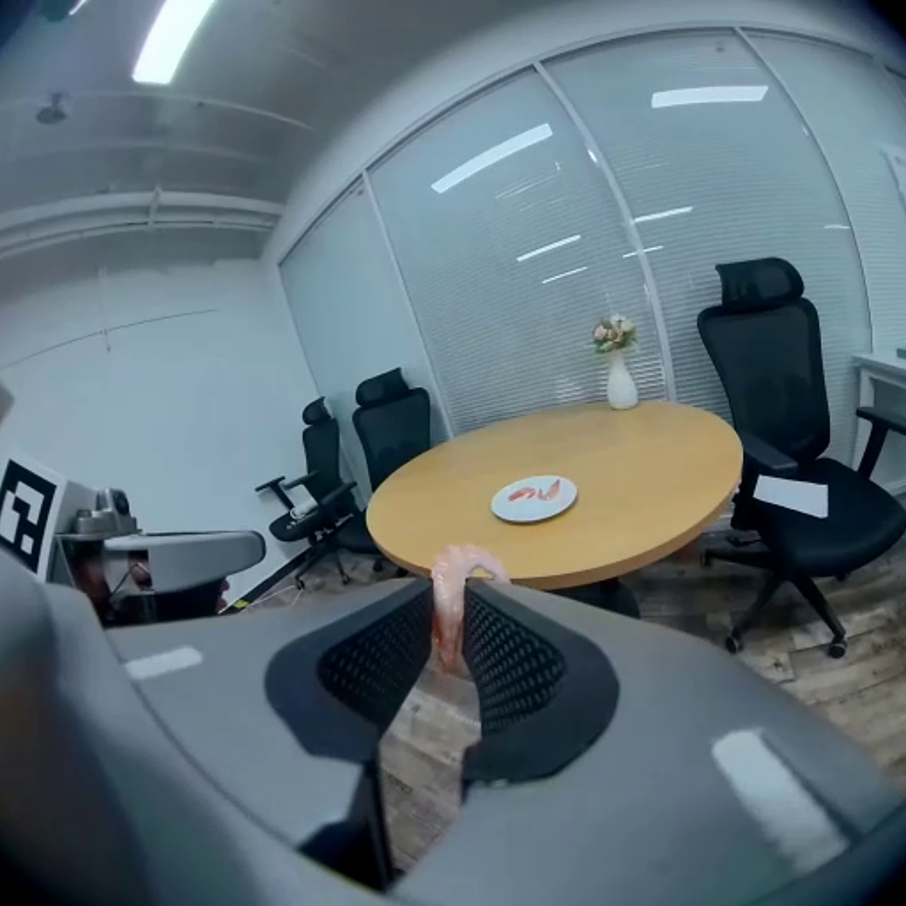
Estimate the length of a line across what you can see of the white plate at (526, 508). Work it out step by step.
Physical size: about 14.9 cm
Opposite edges: (490, 503), (575, 494)
Size in the image = sqrt((575 - 490)^2 + (503 - 494)^2) = 85 px
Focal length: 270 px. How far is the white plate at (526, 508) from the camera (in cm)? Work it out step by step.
Distance = focal length * physical size / size in the image = 270 * 14.9 / 85 = 47.3 cm
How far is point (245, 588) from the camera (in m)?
1.496
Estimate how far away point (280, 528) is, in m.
1.555
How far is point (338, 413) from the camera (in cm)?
193.2
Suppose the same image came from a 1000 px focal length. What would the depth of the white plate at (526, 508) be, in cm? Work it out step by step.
Distance = focal length * physical size / size in the image = 1000 * 14.9 / 85 = 175.3 cm
